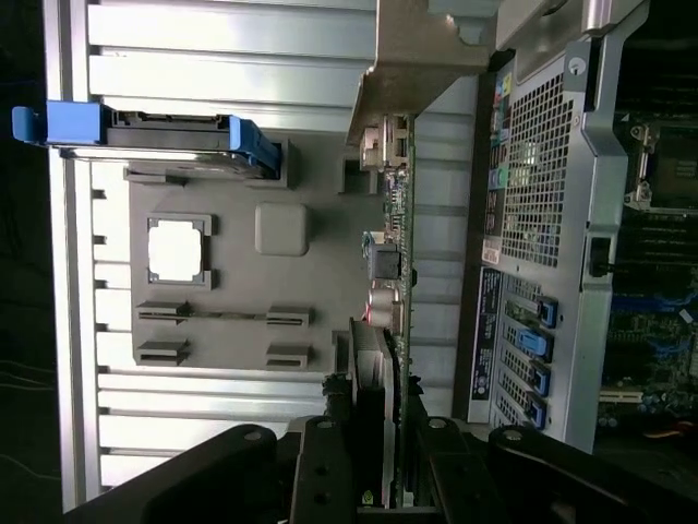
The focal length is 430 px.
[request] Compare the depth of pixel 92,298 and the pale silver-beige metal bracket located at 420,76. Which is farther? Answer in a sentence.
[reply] Of pixel 92,298 and the pale silver-beige metal bracket located at 420,76, the one farther from the camera is pixel 92,298.
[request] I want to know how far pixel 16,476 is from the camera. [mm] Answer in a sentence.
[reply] The estimated depth of pixel 16,476 from the camera is 1350 mm.
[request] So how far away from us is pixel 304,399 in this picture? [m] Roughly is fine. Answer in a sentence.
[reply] The range from the camera to pixel 304,399 is 0.40 m.
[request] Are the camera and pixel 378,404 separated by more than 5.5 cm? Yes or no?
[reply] Yes
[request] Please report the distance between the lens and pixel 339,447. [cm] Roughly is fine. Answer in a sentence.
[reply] The estimated depth of pixel 339,447 from the camera is 10 cm.
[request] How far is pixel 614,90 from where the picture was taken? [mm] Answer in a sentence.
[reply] The distance from the camera to pixel 614,90 is 219 mm.
